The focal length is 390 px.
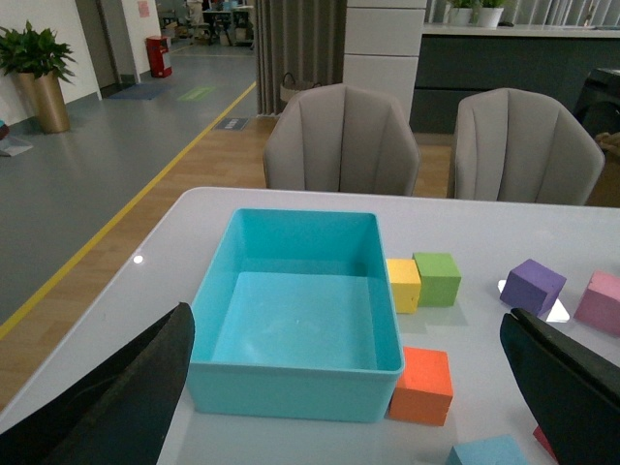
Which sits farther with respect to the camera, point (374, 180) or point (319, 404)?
point (374, 180)

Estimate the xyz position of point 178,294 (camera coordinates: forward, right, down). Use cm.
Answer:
(62.4, -21.1, 9.1)

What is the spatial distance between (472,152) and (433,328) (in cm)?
61.1

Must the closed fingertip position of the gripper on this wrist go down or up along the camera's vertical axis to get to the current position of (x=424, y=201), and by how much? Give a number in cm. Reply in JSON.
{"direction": "up", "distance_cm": 11.1}

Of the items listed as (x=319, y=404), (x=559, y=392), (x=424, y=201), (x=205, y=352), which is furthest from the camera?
(x=424, y=201)

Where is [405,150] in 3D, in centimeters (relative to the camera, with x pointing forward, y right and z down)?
(97.3, 24.2, -21.9)

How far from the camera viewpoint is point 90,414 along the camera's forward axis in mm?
63

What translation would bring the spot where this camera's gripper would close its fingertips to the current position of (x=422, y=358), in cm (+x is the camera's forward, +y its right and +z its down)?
(33.7, 12.0, 11.7)

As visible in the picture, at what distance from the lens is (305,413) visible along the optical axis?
1.408 feet

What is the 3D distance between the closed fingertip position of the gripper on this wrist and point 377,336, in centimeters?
43.5

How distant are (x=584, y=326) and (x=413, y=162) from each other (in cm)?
54.2

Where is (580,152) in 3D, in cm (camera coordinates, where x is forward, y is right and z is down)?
(98.1, 69.6, -21.8)

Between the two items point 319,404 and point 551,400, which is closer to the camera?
point 551,400

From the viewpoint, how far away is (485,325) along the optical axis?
0.566 m

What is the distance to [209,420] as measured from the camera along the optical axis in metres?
0.439

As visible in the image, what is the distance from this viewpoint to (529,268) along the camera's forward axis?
58.0cm

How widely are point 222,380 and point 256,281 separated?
25.5 centimetres

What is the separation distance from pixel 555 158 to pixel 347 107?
1.864 feet

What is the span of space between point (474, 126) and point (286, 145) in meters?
0.488

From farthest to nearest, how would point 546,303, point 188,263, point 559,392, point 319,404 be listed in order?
point 188,263
point 546,303
point 319,404
point 559,392

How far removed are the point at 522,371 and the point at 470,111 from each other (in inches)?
40.52

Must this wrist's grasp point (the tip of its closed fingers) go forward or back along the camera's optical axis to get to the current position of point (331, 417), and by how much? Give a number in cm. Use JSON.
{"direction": "forward", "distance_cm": 32.9}

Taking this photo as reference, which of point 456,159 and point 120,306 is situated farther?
point 456,159

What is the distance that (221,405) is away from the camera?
0.430 m

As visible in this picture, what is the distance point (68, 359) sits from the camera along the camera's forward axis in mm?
510

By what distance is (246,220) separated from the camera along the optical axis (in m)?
0.654

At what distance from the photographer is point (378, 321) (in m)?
0.517
